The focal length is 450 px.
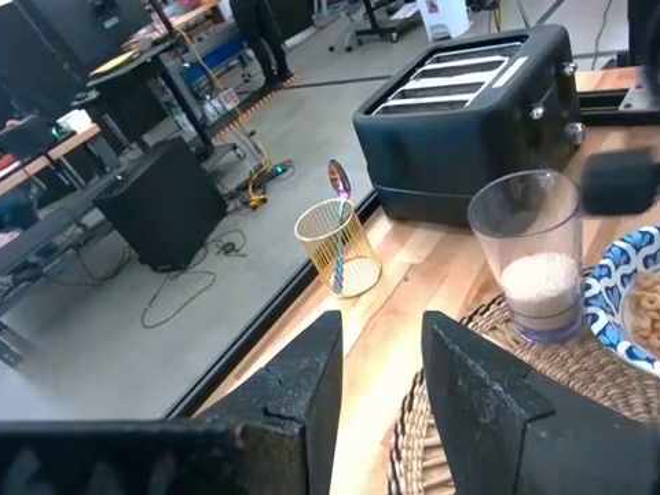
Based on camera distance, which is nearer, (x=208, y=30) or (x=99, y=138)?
(x=99, y=138)

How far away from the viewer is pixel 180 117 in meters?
3.720

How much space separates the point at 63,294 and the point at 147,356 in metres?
1.298

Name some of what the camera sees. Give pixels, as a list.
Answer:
- clear glass (534,261)

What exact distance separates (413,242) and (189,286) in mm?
2043

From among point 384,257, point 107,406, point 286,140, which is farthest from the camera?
point 286,140

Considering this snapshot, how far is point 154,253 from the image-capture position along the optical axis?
256.2cm

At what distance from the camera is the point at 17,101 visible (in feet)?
9.222

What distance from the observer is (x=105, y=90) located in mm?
2966

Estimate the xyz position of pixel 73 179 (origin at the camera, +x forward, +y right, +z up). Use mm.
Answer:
(2726, -1552, 412)

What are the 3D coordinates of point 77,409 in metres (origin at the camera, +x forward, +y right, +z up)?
(2.031, -1.145, -0.734)

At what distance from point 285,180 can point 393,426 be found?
264.1 cm

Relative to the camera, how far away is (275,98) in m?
4.490

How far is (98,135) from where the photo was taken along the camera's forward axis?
2643 mm

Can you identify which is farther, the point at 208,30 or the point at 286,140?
the point at 208,30

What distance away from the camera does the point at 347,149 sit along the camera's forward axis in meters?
2.937

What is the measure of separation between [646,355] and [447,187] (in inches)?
11.36

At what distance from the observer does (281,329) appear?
1.915 feet
